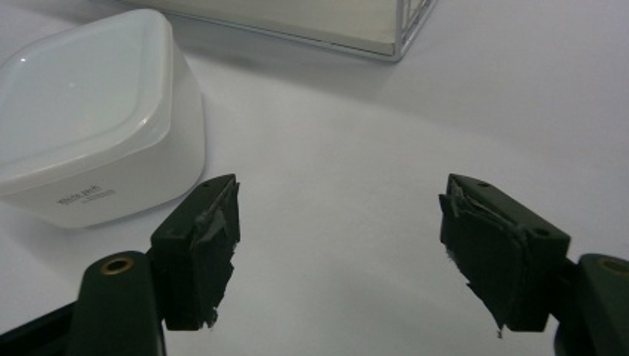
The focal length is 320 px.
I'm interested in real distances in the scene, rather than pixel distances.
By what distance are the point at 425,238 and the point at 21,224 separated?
0.853 ft

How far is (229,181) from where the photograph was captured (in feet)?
0.31

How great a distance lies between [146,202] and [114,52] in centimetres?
9.2

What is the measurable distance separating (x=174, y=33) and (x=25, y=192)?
21.1cm

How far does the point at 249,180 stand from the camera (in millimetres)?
204

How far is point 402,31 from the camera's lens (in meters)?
0.22

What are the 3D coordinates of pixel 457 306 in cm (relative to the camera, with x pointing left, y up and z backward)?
(-6.7, -6.0, -14.9)

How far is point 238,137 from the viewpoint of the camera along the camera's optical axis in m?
0.22

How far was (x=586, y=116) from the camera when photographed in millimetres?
187

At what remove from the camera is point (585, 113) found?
0.19 m

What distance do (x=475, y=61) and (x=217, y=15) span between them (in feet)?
0.72

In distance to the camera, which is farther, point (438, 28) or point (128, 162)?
point (438, 28)

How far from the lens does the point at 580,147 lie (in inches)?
7.02

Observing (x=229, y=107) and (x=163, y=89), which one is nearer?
(x=163, y=89)

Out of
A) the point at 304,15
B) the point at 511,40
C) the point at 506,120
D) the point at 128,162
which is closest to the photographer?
the point at 128,162

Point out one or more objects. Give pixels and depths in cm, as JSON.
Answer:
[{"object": "container", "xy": [95, 120], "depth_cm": 16.2}]

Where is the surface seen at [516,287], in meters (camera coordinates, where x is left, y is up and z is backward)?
(-0.044, -0.023, -0.069)

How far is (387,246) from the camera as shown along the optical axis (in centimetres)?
16.8
